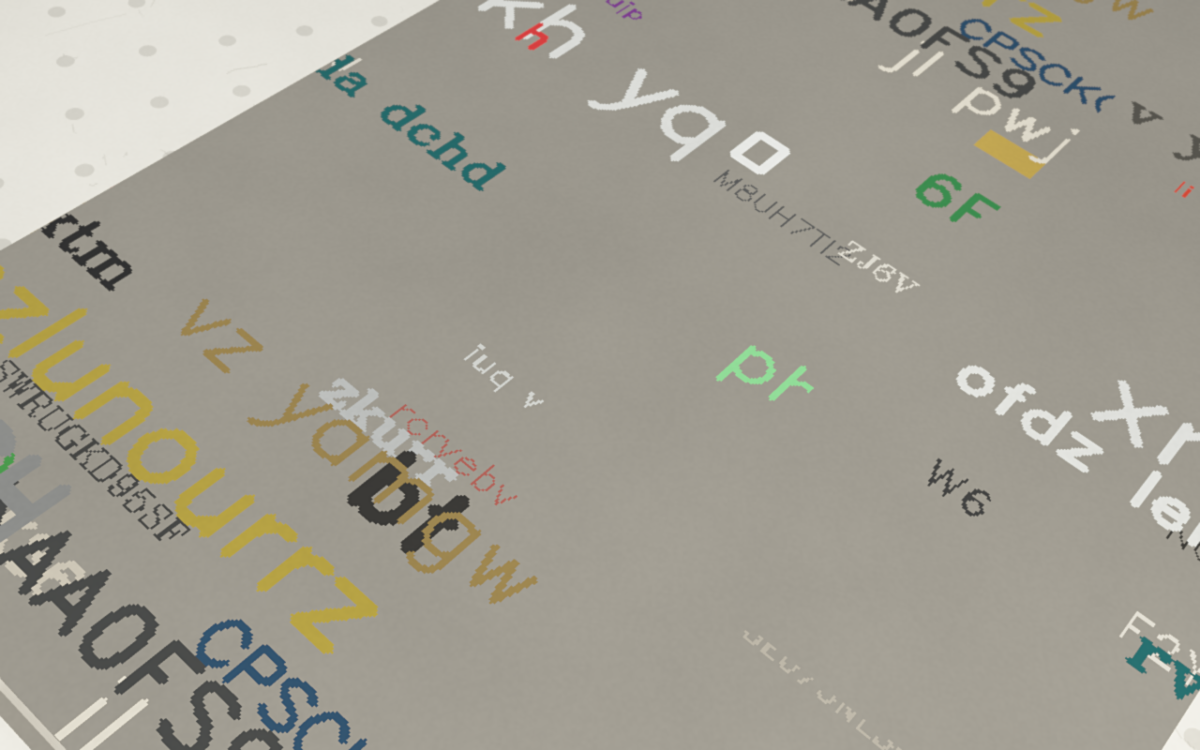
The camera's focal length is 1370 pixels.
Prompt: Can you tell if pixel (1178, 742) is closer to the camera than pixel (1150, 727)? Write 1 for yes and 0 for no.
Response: 0

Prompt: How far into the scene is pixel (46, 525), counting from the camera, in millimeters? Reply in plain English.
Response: Depth: 168mm.

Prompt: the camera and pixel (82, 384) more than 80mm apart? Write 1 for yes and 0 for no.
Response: 1

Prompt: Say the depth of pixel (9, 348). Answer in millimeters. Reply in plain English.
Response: Depth: 183mm.

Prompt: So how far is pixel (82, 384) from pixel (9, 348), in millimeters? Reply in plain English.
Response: The distance is about 12mm.

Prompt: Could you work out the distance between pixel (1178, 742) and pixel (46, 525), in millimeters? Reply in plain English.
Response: Best guess: 158mm.

